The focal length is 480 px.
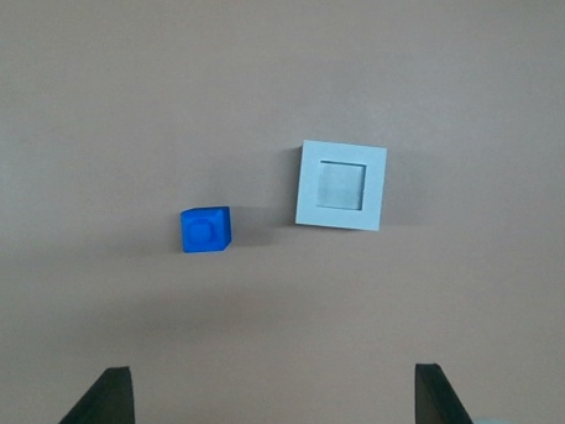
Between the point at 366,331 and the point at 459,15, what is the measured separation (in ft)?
1.36

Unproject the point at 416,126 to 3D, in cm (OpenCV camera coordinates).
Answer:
(16.7, -10.7, 58.4)

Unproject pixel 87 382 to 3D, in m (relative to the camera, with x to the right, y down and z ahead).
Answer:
(-0.243, 0.213, 0.610)

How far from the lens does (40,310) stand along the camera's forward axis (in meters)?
0.61

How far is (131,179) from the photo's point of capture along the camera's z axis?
0.59m

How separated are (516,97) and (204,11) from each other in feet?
1.32

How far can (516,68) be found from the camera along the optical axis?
22.72 inches

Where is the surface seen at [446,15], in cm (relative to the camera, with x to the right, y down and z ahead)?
(20.5, -24.6, 57.5)

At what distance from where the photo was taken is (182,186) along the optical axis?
1.948ft

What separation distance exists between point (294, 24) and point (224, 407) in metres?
0.49

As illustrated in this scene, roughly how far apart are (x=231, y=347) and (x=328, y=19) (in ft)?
1.40

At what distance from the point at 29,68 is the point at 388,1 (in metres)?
0.45

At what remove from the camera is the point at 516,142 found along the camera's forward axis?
58.3 cm

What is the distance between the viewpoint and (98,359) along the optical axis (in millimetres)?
608

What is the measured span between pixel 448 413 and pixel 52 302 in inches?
23.46

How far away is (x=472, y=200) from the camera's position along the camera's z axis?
58.8 cm

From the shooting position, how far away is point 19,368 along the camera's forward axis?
0.61m

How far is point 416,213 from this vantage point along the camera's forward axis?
590 millimetres
